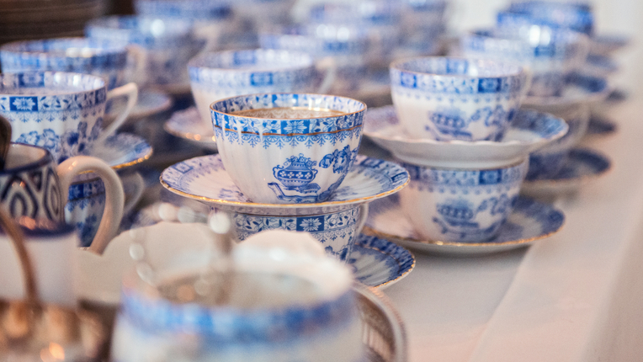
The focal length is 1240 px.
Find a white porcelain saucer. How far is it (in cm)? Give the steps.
Pixel: (232, 199)
Edges: (163, 186), (404, 186)
Span in pixels = 404 − 163 = 241 px
Real span ≈ 14.4 cm
Distance from the camera = focal length × real span / span in pixels = 1240 × 14.4 / 241 = 74.1 cm
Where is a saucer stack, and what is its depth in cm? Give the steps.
Pixel: (462, 157)
Edges: (445, 57), (477, 252)
Span in pixels = √((477 − 445)² + (252 − 57)²) = 198 px
Real span ≈ 13.2 cm
Distance from the camera = focal length × real span / span in pixels = 1240 × 13.2 / 198 = 82.7 cm
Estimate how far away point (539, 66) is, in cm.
99.6
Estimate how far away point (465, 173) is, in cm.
81.6
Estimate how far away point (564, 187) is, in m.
0.965
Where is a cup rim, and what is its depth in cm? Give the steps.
Pixel: (284, 93)
Edges: (209, 105), (366, 105)
Span in pixels = 366 − 209 = 157 px
Real span ≈ 9.4 cm
Distance from the camera = focal length × real span / span in pixels = 1240 × 9.4 / 157 = 74.2 cm
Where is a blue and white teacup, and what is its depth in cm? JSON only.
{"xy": [50, 107], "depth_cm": 73.6}
